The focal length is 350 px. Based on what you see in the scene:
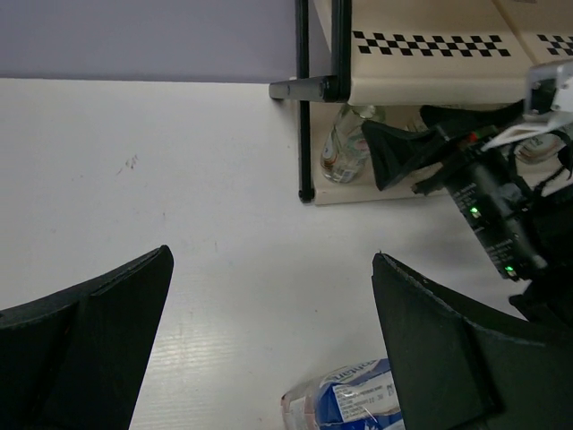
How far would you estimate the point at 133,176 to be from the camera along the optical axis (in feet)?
1.703

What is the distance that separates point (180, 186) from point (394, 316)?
1.488 ft

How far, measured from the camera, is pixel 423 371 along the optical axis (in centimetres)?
9.4

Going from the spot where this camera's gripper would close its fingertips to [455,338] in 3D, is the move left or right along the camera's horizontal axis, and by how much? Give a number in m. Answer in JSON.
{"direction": "right", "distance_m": 0.043}

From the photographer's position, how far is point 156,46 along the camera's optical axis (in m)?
0.557

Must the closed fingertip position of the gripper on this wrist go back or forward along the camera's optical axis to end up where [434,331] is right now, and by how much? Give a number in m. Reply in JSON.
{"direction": "back", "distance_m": 0.062}

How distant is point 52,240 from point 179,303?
191 mm

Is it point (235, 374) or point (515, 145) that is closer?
point (515, 145)

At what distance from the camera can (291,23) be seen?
55.0 cm

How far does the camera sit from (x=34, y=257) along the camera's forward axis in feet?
1.462

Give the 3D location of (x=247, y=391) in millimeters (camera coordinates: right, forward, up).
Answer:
(-44, 407, -204)

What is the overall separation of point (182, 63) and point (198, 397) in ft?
1.675

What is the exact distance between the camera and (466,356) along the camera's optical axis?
0.236 feet

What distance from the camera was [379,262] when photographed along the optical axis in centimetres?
14.1

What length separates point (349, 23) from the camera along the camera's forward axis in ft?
1.067

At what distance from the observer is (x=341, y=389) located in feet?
0.702

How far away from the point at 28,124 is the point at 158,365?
0.425m

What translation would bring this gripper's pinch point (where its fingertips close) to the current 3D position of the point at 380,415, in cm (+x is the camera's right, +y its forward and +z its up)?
(6.2, 5.6, -9.9)

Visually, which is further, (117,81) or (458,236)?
(117,81)

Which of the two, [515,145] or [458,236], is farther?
[458,236]

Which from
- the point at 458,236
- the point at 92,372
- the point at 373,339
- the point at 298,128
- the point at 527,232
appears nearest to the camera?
the point at 92,372

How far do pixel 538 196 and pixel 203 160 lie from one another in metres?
0.432

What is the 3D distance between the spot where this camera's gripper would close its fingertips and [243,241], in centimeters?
34.9

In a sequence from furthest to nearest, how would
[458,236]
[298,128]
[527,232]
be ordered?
1. [458,236]
2. [298,128]
3. [527,232]

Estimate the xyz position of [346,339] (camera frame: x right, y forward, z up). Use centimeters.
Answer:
(7.8, 44.9, -15.8)

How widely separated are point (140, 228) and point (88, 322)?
42.3 centimetres

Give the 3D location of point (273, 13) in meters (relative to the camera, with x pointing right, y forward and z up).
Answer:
(-0.018, 0.532, 0.311)
